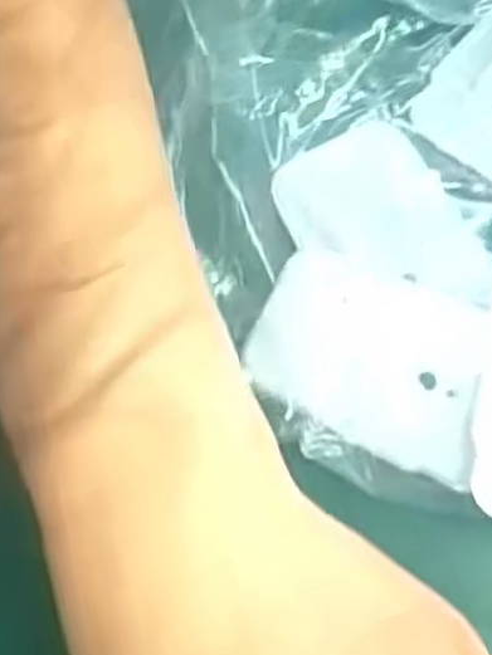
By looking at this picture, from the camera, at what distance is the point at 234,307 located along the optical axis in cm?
25.7

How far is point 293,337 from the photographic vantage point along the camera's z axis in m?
0.254

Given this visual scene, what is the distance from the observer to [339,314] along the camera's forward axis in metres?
0.256

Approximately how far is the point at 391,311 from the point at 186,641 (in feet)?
0.359

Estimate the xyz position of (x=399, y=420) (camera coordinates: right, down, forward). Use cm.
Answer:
(4.0, 2.4, 24.8)

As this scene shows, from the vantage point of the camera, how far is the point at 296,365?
0.252 meters

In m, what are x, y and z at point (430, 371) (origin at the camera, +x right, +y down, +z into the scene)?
(0.048, 0.011, 0.252)

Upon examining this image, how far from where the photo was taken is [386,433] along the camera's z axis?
0.812ft

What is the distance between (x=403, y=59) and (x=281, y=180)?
5.0 centimetres

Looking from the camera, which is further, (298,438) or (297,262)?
(297,262)

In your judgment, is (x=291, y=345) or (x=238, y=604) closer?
(x=238, y=604)

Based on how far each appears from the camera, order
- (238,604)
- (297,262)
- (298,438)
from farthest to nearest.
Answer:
(297,262) → (298,438) → (238,604)

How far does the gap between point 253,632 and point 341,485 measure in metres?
0.059

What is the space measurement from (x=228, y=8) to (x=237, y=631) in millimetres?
167

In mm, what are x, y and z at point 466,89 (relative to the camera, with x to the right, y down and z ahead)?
(64, -70, 278)

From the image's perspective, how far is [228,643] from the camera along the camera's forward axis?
0.604 feet

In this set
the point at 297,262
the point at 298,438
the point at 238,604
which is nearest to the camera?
the point at 238,604

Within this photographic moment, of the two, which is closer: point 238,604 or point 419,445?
point 238,604

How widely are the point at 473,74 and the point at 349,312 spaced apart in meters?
0.083

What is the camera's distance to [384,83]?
273 mm

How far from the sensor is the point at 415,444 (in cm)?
24.7

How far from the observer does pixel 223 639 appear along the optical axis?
0.605 feet
